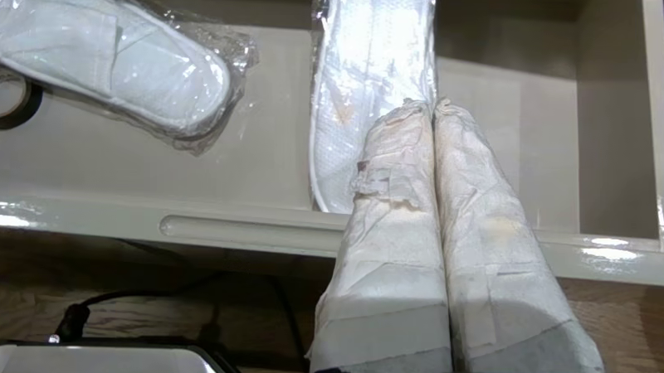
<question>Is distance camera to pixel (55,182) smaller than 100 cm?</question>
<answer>yep</answer>
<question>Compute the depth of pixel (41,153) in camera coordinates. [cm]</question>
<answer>52.4 cm</answer>
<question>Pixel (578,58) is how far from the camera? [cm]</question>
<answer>46.2 cm</answer>
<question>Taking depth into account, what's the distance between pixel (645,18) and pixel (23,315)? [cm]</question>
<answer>94.9 cm</answer>
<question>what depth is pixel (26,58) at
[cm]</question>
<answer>50.8 cm</answer>
